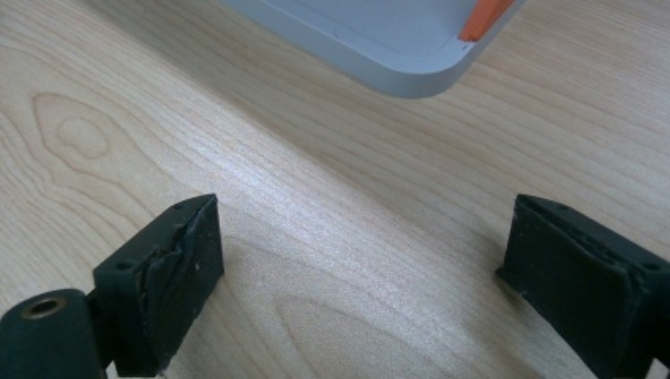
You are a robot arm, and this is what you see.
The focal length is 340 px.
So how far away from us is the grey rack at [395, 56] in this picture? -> Somewhere near 12.7 cm.
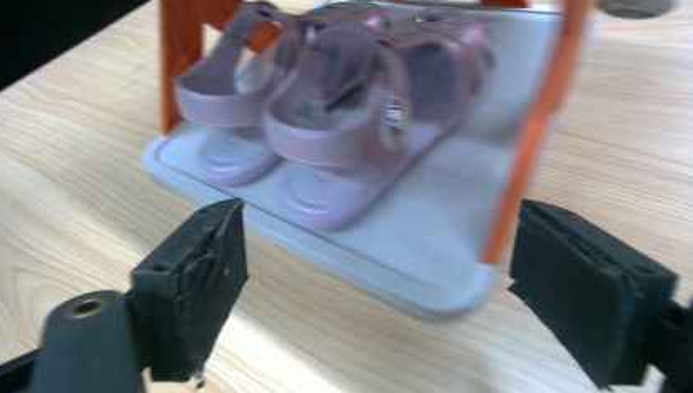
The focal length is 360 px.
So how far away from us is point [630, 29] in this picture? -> Somewhere near 25.5 cm.
